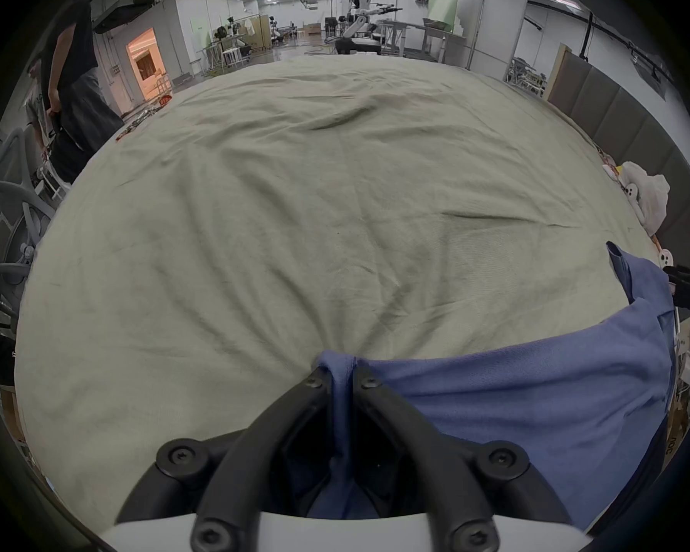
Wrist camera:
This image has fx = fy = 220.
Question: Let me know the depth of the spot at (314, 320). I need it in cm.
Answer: The camera is 10.4 centimeters from the spot at (314, 320).

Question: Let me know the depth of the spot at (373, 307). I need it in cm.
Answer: The camera is 10.7 centimeters from the spot at (373, 307).

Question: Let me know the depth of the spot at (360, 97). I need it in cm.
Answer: The camera is 22.8 centimeters from the spot at (360, 97).

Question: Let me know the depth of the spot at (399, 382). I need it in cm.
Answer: The camera is 10.2 centimeters from the spot at (399, 382).

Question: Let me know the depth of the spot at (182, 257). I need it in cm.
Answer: The camera is 12.0 centimeters from the spot at (182, 257).

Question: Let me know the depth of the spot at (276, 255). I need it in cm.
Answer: The camera is 12.0 centimeters from the spot at (276, 255).

